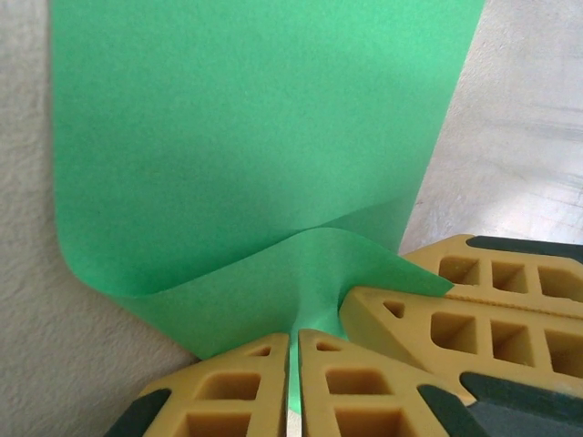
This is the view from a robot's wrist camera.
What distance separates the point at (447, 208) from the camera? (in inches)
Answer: That's 6 in.
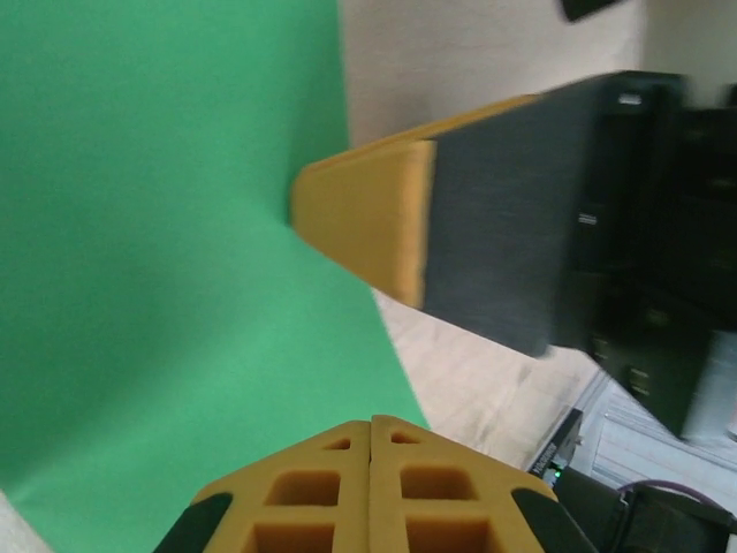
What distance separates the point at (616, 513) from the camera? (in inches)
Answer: That's 14 in.
